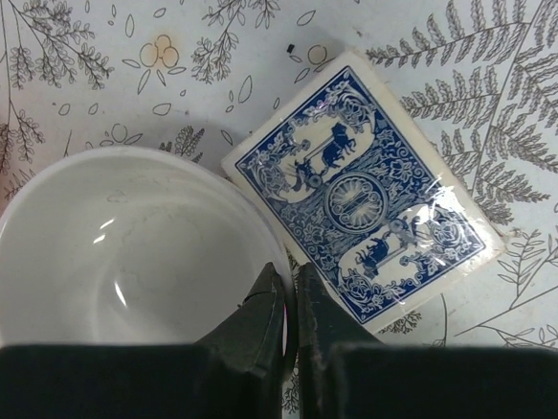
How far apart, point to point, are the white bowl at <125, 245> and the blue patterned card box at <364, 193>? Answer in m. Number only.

0.101

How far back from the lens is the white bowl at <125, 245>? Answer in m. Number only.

0.175

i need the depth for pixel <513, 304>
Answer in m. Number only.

0.160

